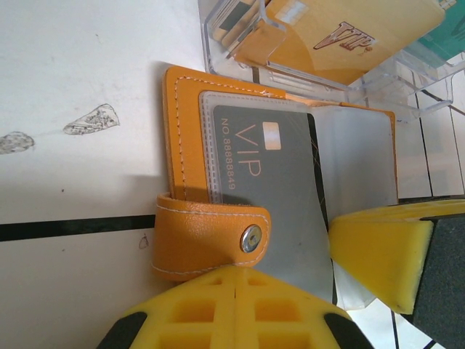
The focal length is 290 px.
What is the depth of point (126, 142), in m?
0.086
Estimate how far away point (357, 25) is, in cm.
11.6
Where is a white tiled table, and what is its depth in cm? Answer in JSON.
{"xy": [73, 73], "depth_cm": 7.9}
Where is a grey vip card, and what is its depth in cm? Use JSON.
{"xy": [283, 203], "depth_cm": 11.1}
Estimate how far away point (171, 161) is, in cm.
8.9
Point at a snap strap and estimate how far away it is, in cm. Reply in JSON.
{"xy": [207, 243], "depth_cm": 8.2}
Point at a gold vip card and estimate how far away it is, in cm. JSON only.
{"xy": [341, 40], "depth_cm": 12.2}
